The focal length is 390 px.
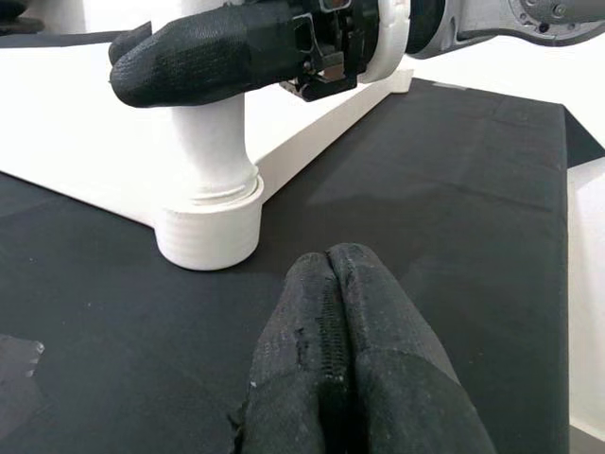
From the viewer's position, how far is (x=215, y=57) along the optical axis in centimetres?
12.4

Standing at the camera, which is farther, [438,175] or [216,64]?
[438,175]

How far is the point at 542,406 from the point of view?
16.6cm

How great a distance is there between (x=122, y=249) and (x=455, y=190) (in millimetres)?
258

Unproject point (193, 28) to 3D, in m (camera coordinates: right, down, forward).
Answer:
(-0.036, -0.063, 0.123)

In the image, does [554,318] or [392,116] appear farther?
[392,116]

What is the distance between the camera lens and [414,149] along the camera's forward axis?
39.1 centimetres

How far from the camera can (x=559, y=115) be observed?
0.563 meters

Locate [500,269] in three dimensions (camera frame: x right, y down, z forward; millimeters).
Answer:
(125, 27, 246)

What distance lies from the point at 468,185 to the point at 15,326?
1.078 feet

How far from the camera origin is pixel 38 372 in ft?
0.503

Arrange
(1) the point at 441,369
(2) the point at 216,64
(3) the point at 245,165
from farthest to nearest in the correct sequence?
(3) the point at 245,165 → (2) the point at 216,64 → (1) the point at 441,369

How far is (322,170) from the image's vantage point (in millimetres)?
333

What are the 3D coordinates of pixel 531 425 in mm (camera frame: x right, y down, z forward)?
(94, 82, 158)

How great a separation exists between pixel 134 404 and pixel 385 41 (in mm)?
175

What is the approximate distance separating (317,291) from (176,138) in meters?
0.128

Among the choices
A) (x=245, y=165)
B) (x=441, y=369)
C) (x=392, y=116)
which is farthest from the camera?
(x=392, y=116)

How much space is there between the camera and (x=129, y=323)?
0.177 metres

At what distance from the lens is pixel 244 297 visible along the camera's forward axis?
7.76 inches

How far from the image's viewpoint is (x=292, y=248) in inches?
8.61

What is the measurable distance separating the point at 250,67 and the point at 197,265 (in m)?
0.113

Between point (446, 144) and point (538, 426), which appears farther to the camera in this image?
point (446, 144)

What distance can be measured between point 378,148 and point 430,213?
12.1cm
